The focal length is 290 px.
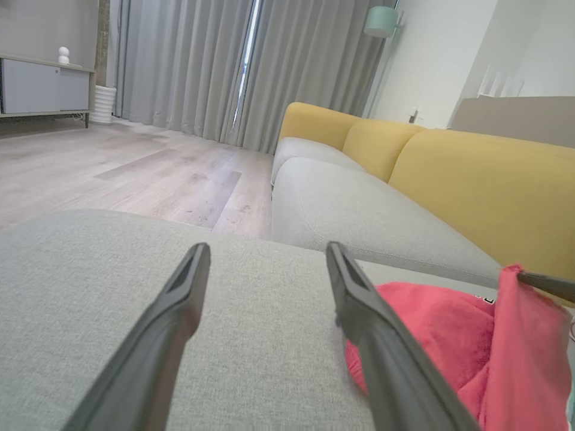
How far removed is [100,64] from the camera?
105.82 inches

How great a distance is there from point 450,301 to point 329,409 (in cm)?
16.2

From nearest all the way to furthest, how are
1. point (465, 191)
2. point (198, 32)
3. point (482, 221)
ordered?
1. point (482, 221)
2. point (465, 191)
3. point (198, 32)

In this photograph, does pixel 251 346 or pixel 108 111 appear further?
pixel 108 111

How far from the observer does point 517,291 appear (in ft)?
1.018

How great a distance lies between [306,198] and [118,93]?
3.454m

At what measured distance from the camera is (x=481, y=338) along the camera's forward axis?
0.897 feet

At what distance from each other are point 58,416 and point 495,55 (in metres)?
2.274

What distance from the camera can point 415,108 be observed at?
2.282m

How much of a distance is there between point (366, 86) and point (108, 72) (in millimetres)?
2838

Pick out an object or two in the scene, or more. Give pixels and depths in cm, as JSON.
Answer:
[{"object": "garment", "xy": [421, 324], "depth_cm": 26.4}]

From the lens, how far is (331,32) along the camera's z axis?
3290 mm

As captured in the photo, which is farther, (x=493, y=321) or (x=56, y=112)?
(x=56, y=112)

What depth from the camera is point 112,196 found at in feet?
4.338

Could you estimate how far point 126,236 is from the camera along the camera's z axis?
0.363 meters

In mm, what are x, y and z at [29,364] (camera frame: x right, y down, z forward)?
(-176, 101, 176)

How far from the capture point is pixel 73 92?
2.163 m

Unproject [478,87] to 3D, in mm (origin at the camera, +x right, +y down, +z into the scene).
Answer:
(1103, -742, 1765)
